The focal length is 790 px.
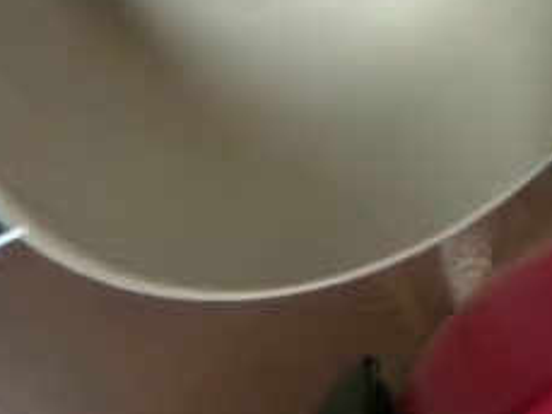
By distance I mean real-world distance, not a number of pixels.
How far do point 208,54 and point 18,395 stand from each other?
0.195 m

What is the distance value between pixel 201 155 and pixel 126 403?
0.691 ft

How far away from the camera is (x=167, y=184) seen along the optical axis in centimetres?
19.2

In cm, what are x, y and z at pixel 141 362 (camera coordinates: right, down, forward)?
(-5.7, 6.7, 36.6)

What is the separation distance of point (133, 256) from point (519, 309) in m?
0.106

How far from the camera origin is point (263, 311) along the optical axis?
380mm

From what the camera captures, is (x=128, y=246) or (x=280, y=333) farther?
(x=280, y=333)

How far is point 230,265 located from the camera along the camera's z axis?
0.619ft

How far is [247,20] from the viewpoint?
8.20 inches

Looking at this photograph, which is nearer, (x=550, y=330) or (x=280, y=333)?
(x=550, y=330)

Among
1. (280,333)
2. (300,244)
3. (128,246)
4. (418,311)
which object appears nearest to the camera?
(128,246)

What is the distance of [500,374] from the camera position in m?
0.074

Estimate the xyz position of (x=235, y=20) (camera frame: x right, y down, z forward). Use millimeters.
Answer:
(-10, -49, 207)

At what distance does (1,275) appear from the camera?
297mm

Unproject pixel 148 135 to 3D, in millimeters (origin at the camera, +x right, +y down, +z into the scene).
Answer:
(-30, -18, 197)

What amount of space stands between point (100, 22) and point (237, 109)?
0.044m

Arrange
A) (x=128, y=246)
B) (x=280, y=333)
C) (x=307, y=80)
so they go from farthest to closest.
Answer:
(x=280, y=333) > (x=307, y=80) > (x=128, y=246)

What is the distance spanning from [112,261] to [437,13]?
0.388 feet

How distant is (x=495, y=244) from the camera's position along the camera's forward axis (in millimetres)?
369

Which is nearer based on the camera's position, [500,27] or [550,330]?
[550,330]

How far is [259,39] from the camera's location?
0.706 feet

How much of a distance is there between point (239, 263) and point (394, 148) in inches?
2.26

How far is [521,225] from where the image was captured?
36.6 centimetres
